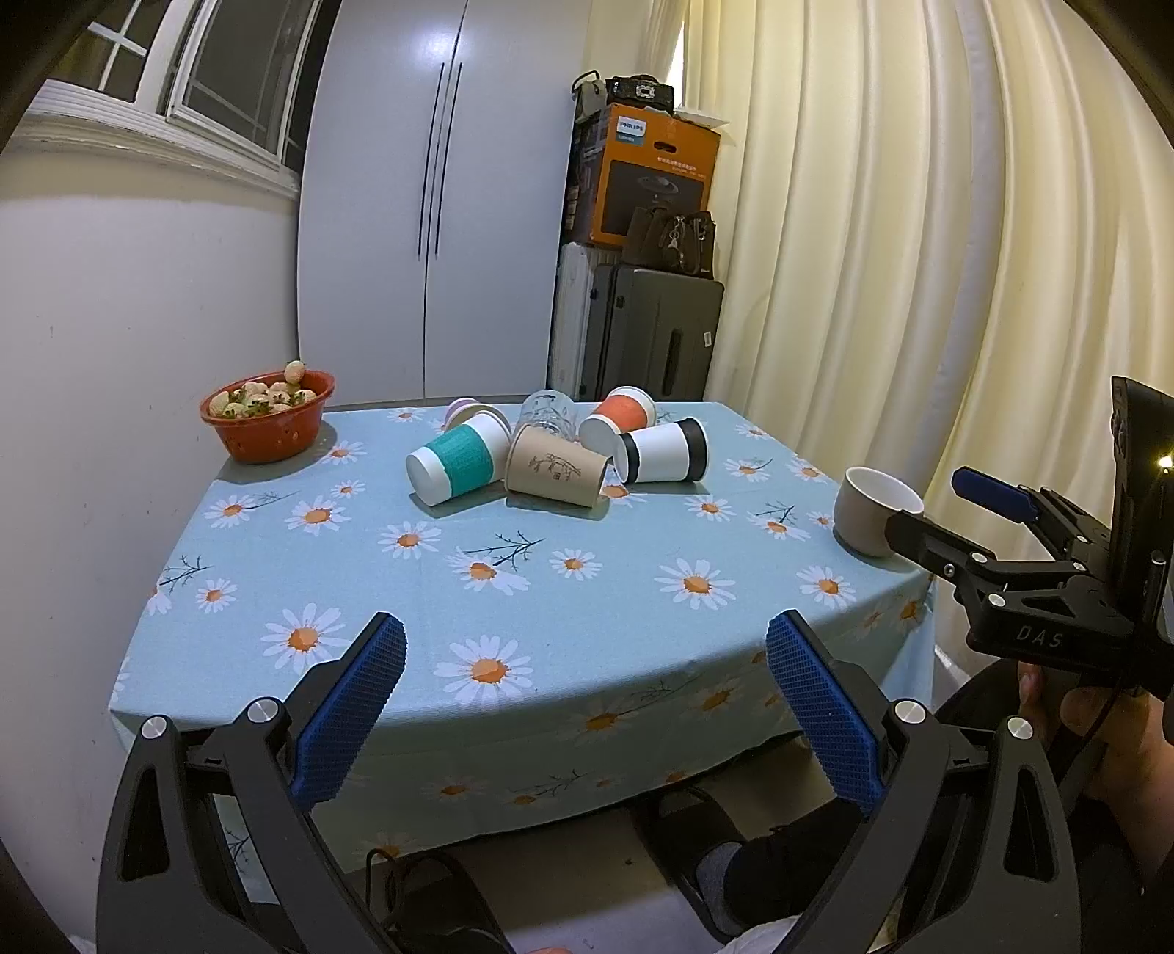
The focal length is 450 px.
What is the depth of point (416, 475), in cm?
40.2
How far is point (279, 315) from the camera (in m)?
1.213
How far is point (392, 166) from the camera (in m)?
1.191
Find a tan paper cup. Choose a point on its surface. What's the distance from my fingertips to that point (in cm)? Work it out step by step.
Where the fingertips would meet: pixel (587, 609), depth ~ 13.1 cm
Tan paper cup: pixel (544, 465), depth ~ 41.9 cm
Forward = object depth - fingertip depth = 41.9 - 13.1 = 28.8 cm
Right of the fingertips ~ -4.1 cm
Down from the fingertips ~ -5.9 cm
Distance = sqrt(forward**2 + right**2 + down**2) = sqrt(28.8**2 + (-4.1)**2 + (-5.9)**2) = 29.7 cm
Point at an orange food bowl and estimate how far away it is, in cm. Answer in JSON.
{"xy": [266, 439], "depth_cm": 41.2}
